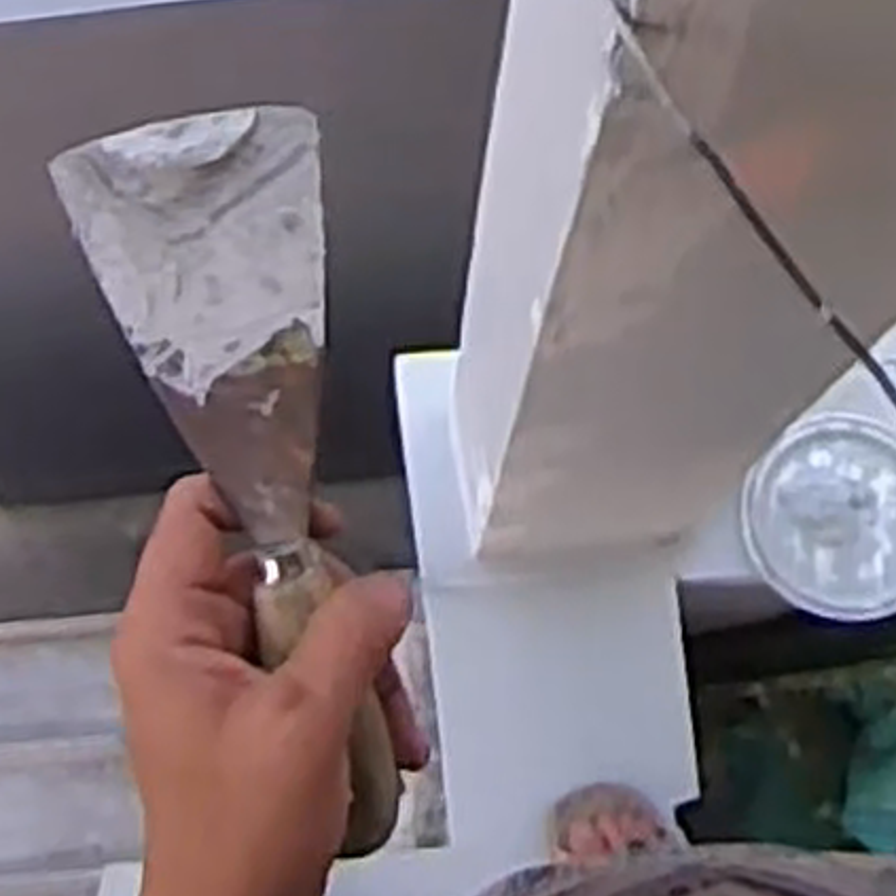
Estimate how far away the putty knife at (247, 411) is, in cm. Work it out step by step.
Edges: (96, 137), (393, 830)
Physical span parallel to the image plane ≈ 20.1 cm
Span in pixels = sqrt((393 - 96)^2 + (830 - 137)^2) = 754 px
Focal length ≈ 1620 px
Distance = focal length * physical span / span in pixels = 1620 * 20.1 / 754 = 43.2 cm
